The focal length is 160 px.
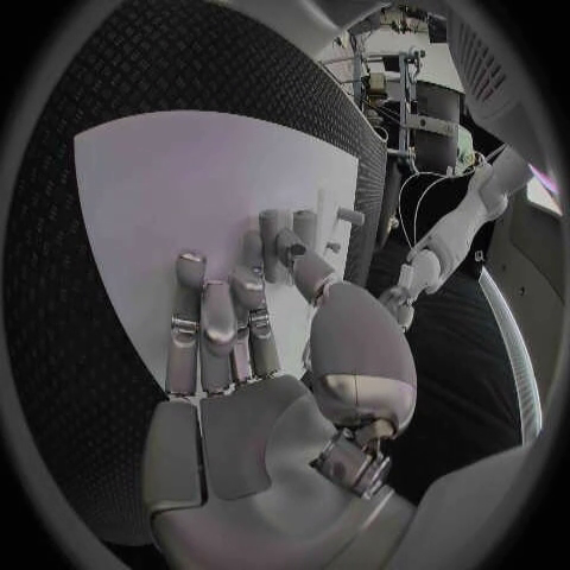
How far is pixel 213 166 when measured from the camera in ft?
0.302

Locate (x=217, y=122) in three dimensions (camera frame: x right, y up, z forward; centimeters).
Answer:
(-4.3, 8.9, 8.3)

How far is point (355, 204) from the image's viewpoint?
317mm

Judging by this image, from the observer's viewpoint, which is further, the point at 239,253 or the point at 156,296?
the point at 239,253

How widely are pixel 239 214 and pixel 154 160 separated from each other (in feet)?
0.227

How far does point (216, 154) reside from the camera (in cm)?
9.1

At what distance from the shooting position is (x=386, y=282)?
5.300 feet

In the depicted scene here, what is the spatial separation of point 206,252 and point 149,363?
0.277 ft

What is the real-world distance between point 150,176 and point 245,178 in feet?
0.227

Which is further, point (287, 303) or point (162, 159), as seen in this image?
point (287, 303)

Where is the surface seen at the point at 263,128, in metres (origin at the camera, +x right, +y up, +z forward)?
(-0.015, 0.104, 0.109)

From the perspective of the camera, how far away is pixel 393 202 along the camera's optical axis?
1181 millimetres

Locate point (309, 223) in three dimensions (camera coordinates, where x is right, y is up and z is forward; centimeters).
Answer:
(2.6, 4.5, 14.2)

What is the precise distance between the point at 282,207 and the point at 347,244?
0.234 m

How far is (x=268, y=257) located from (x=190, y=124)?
0.100 metres

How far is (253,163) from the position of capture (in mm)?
114

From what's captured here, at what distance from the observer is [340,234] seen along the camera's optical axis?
281 mm

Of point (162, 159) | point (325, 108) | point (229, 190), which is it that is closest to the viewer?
point (162, 159)

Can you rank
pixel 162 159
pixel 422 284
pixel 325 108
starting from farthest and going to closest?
pixel 422 284 → pixel 325 108 → pixel 162 159

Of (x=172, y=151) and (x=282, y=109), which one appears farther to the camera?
(x=282, y=109)

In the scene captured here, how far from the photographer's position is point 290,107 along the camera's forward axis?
0.122 m

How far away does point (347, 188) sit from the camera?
0.838 feet

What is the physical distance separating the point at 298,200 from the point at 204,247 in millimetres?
109
